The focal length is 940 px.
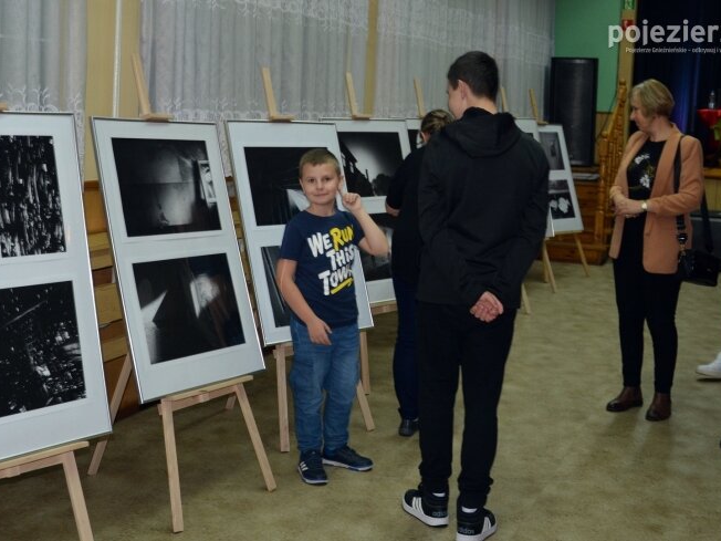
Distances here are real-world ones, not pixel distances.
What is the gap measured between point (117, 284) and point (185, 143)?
644mm

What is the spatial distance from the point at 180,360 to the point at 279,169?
1.08 metres

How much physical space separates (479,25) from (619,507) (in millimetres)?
5487

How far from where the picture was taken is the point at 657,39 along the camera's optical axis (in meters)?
10.9

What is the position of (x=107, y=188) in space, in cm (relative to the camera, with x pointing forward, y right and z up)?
(304, -82, 27)

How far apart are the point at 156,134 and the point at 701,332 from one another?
4.16m

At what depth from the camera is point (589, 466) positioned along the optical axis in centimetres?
368

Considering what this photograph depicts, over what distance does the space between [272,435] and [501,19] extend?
5.53 m

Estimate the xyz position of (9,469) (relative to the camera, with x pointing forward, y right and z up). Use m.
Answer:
(2.44, -0.92, -0.52)

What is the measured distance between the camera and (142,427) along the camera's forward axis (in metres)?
4.04

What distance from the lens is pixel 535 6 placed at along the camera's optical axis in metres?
9.07

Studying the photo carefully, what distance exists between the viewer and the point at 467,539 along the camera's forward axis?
2.94 meters

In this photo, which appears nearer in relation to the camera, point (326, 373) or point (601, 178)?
point (326, 373)

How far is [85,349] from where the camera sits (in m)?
2.72

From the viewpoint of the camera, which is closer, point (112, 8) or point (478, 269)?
point (478, 269)

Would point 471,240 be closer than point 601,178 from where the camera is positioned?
Yes

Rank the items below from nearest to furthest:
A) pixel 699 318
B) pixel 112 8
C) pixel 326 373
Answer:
pixel 326 373
pixel 112 8
pixel 699 318

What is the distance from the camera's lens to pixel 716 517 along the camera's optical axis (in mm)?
3219

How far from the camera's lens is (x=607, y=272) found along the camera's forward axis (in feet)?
27.5

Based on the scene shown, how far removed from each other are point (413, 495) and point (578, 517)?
22.4 inches

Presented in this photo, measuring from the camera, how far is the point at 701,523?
317 centimetres

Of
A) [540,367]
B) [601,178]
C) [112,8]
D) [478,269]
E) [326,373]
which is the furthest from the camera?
[601,178]

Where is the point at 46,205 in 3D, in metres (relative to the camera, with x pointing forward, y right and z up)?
(2.71, -0.91, 0.19)
